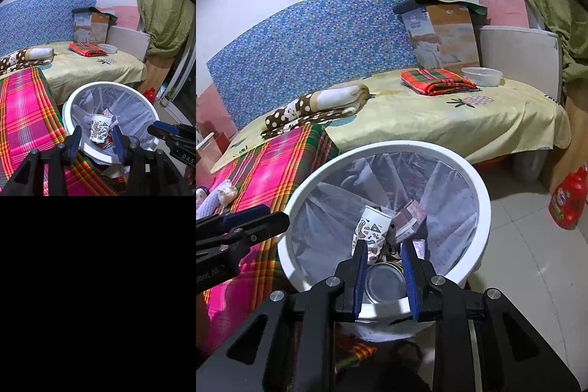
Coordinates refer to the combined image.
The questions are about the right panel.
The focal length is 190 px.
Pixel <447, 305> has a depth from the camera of 6.1 centimetres.
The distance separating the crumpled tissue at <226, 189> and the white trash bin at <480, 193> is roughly 42.3 centimetres.
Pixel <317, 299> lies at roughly 6.2 centimetres from the camera.
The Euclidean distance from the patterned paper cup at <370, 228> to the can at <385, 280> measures 9.5 centimetres.
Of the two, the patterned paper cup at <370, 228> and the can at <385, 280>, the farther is the patterned paper cup.
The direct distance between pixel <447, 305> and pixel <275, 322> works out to 6.5 centimetres.
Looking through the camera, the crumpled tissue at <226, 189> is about 25.7 centimetres away.
